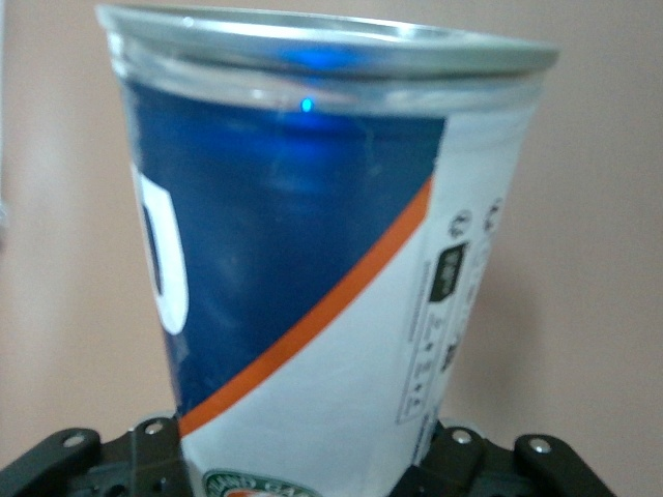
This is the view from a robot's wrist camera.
Query: Looking at this photo, what's the depth of the tennis ball can @ <311, 259> (centimetres)? Number only.
Result: 6.5
Query: Is it pixel <575, 74> or pixel <159, 339> that's farther from the camera?
Result: pixel <159, 339>
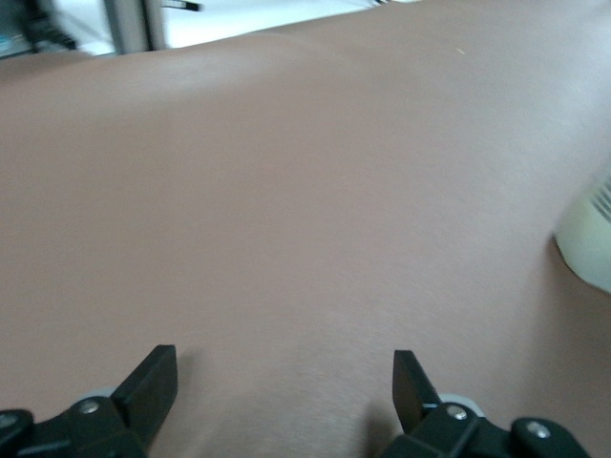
Query: Looking at this photo, what's the depth of the can @ <587, 239> (centimetres)? Number only.
Result: 21.3
Query: Is it pixel <20, 176> or pixel <52, 385> that's farther from the camera?
Result: pixel <20, 176>
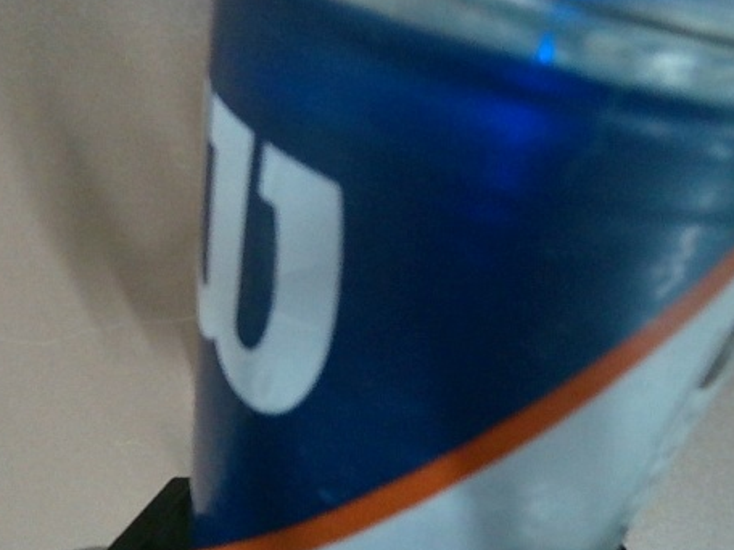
Query: Looking at this photo, what's the depth of the can @ <464, 311> (centimetres)? Number only.
Result: 11.9
Query: Is it pixel <697, 57> or pixel <509, 515> that's farther from the camera?
Result: pixel <509, 515>
